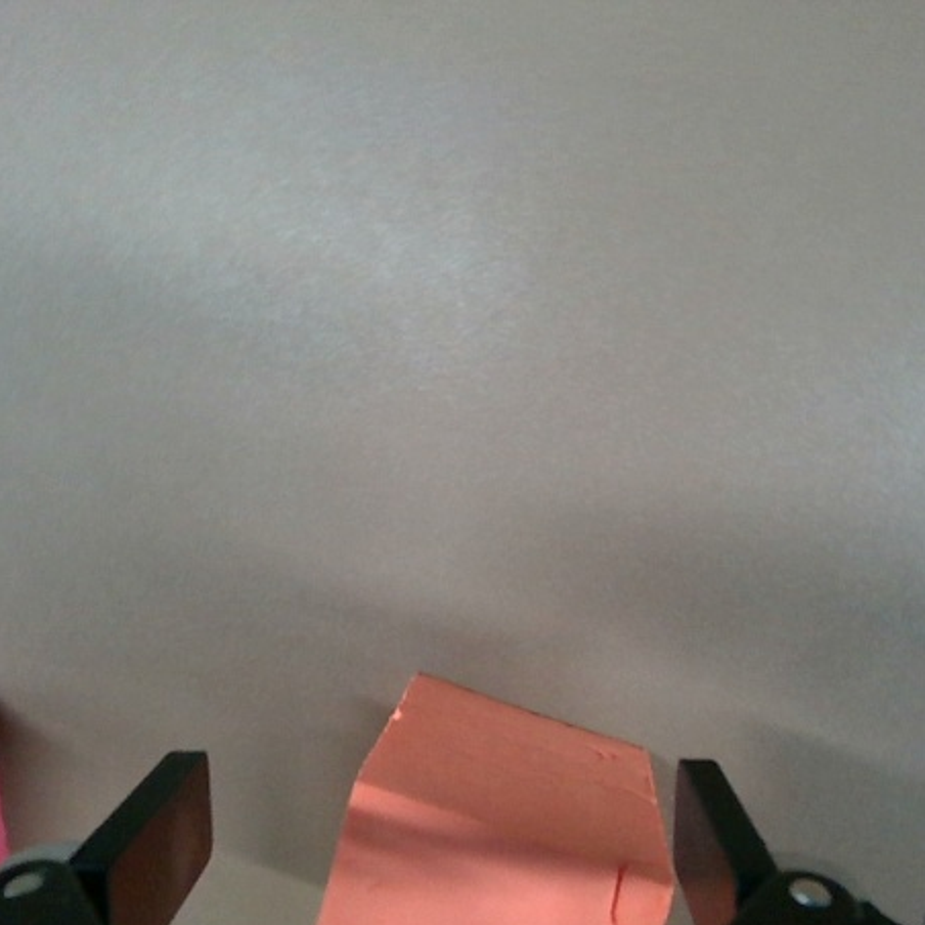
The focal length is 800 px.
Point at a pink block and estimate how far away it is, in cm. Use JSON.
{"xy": [502, 858], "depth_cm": 13.9}
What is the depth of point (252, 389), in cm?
20.0
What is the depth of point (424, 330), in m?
0.193
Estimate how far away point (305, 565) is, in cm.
20.5
